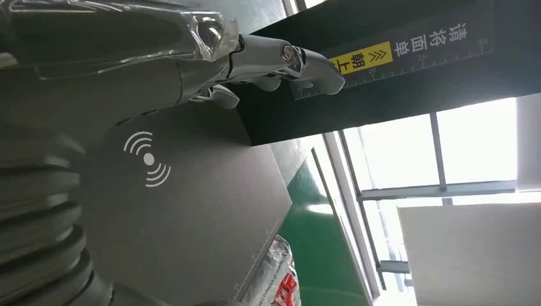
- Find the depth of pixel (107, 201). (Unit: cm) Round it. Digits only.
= 24
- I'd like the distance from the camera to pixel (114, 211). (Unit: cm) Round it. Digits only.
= 25
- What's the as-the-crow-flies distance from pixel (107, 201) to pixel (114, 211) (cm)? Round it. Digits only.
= 1
